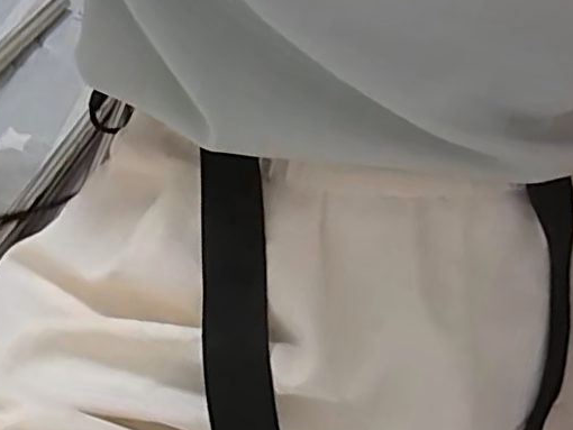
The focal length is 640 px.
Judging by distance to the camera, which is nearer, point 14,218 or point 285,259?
point 285,259

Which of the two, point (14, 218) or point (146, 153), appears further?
point (14, 218)

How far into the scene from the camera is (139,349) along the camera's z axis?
0.994 feet

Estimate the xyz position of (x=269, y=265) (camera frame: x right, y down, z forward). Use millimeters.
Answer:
(-8, 22, 285)

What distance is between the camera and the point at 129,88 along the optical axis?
0.917ft

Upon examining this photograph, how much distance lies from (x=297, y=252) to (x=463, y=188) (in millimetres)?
78

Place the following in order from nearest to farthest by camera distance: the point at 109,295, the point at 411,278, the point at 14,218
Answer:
1. the point at 411,278
2. the point at 109,295
3. the point at 14,218

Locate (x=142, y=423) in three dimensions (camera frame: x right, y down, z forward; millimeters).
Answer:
(-66, 96, 301)

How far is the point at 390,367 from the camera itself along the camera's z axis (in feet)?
0.938

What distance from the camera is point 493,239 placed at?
11.30 inches

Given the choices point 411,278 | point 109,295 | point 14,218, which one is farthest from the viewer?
point 14,218

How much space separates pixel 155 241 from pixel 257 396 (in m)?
0.084

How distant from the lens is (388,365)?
0.286 m

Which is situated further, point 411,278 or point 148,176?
point 148,176

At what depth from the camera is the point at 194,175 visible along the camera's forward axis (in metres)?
0.299

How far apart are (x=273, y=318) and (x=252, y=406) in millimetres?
43

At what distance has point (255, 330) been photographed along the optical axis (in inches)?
11.30

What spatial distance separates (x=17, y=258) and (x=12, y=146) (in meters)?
0.215

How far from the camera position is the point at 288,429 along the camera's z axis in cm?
30.4

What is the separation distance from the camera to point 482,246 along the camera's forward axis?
285 millimetres

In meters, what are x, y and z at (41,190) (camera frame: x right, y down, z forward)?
(-0.189, -0.019, 0.492)

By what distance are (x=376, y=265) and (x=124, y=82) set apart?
13.7 centimetres

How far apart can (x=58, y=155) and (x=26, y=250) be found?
0.171m
